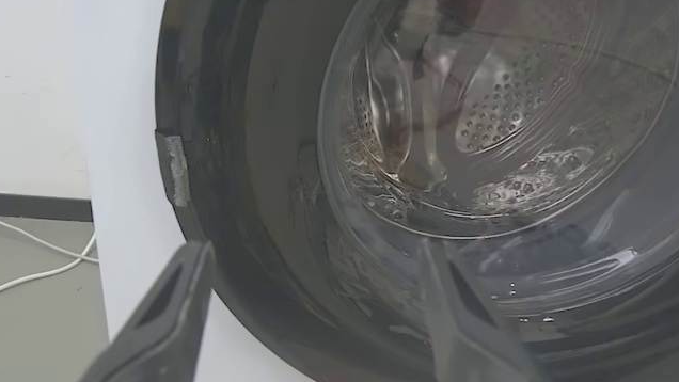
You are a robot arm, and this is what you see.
Query: What's the camera depth reading for point (175,20) (cm)? A rough figure will do.
Result: 29 cm
Query: Please tell me the depth of point (579,146) as seen from the camera. Give it in cm. A rough figure will do.
Result: 42 cm
Query: Guess how far point (587,300) is from the lens. Give it in cm. A rough figure will do.
Result: 42 cm
Query: What's the spatial distance between point (175,20) and point (127,116) (cm)? A rough figure will do.
Result: 8 cm
